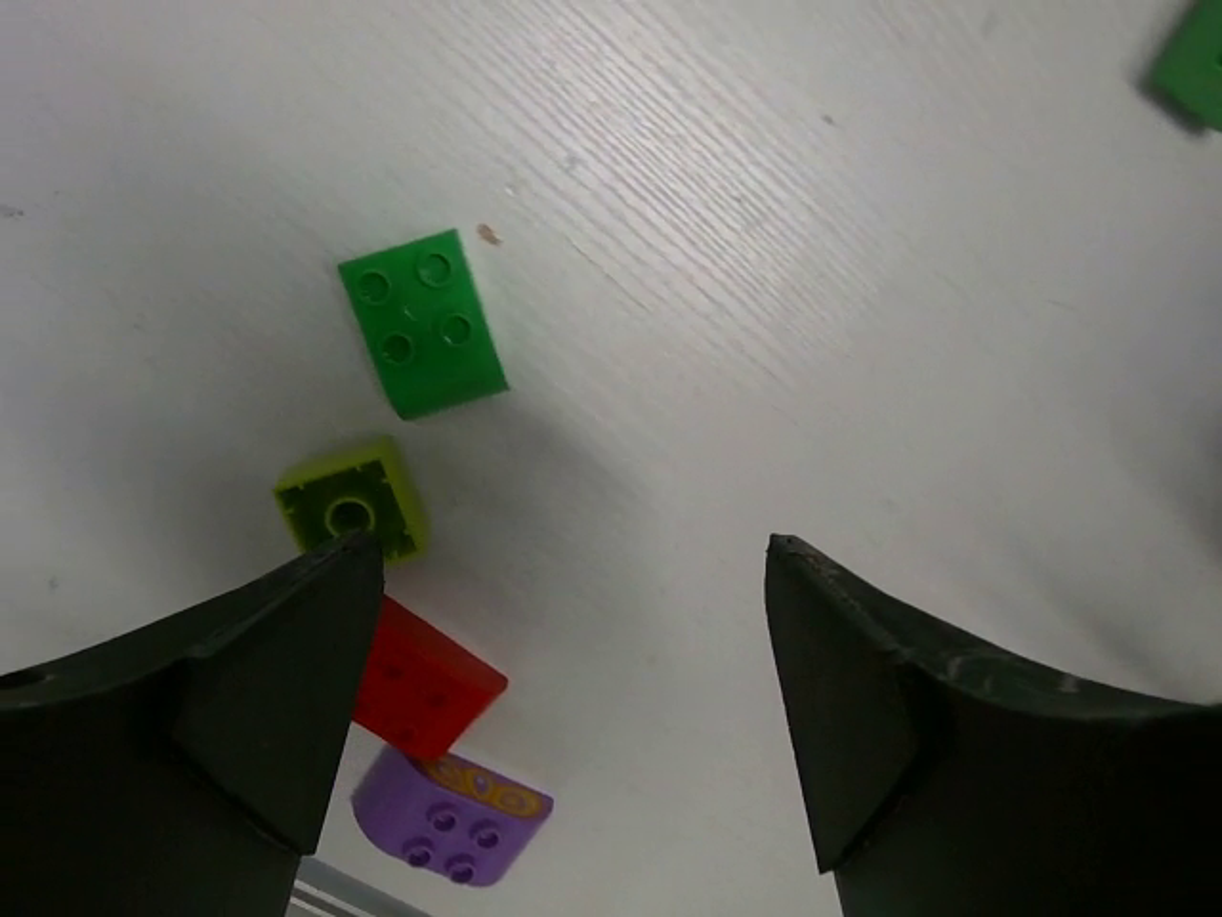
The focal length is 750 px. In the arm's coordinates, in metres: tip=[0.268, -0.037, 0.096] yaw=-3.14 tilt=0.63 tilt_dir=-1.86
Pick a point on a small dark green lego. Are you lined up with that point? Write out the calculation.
Small dark green lego: pixel (413, 295)
Going straight down, the gripper lands at: (524, 446)
Gap right in the picture ~ -0.030 m
Gap up in the picture ~ 0.046 m
Picture right, in the arm's axes = (cos(yaw), sin(yaw)) = (cos(-3.14), sin(-3.14)) = (-1.000, -0.002)
Picture up, in the arm's axes = (-sin(yaw), cos(yaw)) = (0.002, -1.000)
Move = gap right * picture right + gap up * picture up = -0.030 * (-1.000, -0.002) + 0.046 * (0.002, -1.000) = (0.030, -0.046) m
Goal = tip + move = (0.268, -0.037) + (0.030, -0.046) = (0.298, -0.083) m
Length of the move = sqrt(0.030**2 + (-0.046)**2) = 0.055 m
Lined up (within 0.02 m)? 0.055 >= 0.02, so no
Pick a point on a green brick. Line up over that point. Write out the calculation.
Green brick: pixel (354, 488)
Going straight down, the gripper lands at: (524, 446)
Gap right in the picture ~ -0.048 m
Gap up in the picture ~ -0.005 m
Picture right, in the arm's axes = (cos(yaw), sin(yaw)) = (cos(-3.14), sin(-3.14)) = (-1.000, -0.002)
Picture up, in the arm's axes = (-sin(yaw), cos(yaw)) = (0.002, -1.000)
Move = gap right * picture right + gap up * picture up = -0.048 * (-1.000, -0.002) + (-0.005) * (0.002, -1.000) = (0.048, 0.005) m
Goal = tip + move = (0.268, -0.037) + (0.048, 0.005) = (0.316, -0.032) m
Length of the move = sqrt(0.048**2 + 0.005**2) = 0.048 m
Lined up before the move (within 0.02 m)? 0.048 >= 0.02, so no
